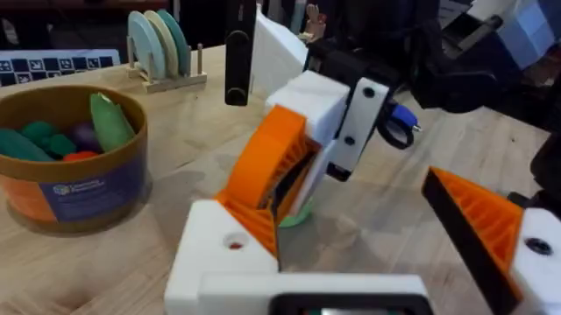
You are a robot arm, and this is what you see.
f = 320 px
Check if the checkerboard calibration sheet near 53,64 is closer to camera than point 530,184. Nope
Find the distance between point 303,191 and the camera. Approximately 21.9 centimetres
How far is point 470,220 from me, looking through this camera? Approximately 12.8 centimetres
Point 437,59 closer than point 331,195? Yep
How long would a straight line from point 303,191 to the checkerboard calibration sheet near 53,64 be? Approximately 149.3 centimetres
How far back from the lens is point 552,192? Approximately 36.2 centimetres
